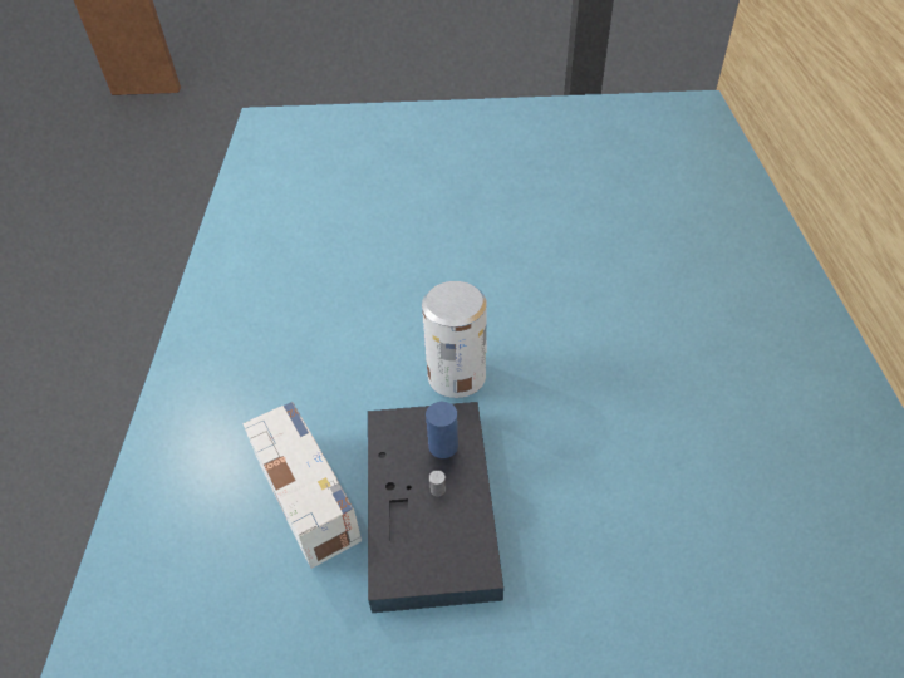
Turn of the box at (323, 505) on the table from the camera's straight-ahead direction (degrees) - 29 deg
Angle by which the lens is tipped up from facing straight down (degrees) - 43 deg
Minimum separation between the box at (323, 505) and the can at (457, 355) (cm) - 15 cm
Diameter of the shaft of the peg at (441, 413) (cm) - 3 cm
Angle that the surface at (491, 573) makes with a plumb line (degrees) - 90 deg
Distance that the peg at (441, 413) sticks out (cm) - 5 cm
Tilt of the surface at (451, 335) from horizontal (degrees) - 90 deg
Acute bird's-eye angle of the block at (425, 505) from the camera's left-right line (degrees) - 85 deg
